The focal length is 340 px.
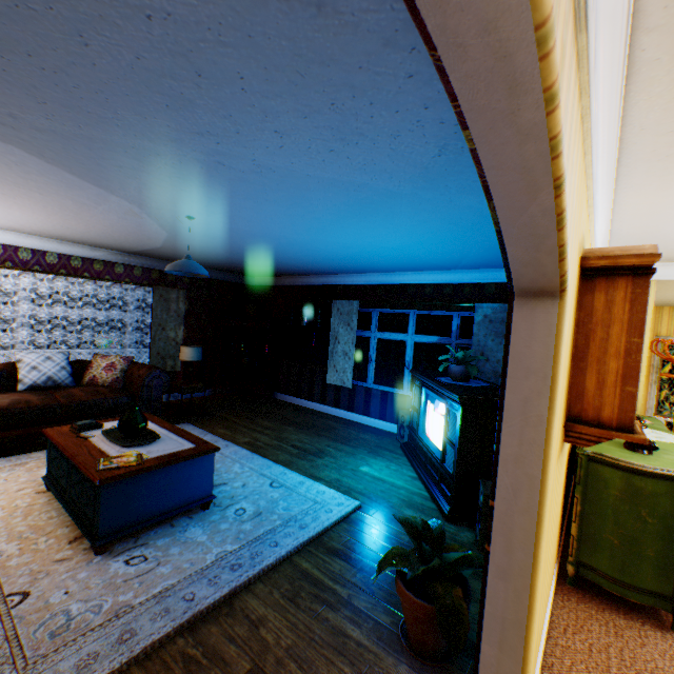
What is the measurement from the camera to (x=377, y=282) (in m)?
7.05

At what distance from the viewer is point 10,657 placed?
6.36ft

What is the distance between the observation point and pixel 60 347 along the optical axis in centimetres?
1218

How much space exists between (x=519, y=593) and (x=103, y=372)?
21.8ft

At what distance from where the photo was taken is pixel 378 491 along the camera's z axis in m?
4.31

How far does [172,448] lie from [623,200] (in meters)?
4.52

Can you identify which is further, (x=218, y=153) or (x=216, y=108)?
(x=218, y=153)

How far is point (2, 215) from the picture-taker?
4516 mm

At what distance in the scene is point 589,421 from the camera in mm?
2061

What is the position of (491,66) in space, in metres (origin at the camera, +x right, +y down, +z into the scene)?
(0.36, -0.63, 0.79)

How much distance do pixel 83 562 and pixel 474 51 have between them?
12.8 feet

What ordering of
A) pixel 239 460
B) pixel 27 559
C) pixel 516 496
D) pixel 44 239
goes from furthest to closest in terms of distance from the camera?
pixel 44 239 → pixel 239 460 → pixel 27 559 → pixel 516 496

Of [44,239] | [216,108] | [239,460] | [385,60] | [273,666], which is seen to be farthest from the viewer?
[44,239]

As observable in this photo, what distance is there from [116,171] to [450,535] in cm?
459

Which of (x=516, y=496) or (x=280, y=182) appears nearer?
(x=516, y=496)

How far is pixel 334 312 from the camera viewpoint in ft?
25.1

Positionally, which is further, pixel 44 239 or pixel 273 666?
pixel 44 239

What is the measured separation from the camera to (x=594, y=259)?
77.2 inches

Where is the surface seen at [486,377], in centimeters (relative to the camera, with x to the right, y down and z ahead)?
(250, 68, 565)

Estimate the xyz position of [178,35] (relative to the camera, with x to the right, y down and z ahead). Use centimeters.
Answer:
(-64, -121, 136)

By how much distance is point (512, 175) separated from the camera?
3.63ft

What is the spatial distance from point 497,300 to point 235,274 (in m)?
6.35

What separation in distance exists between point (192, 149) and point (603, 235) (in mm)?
3705
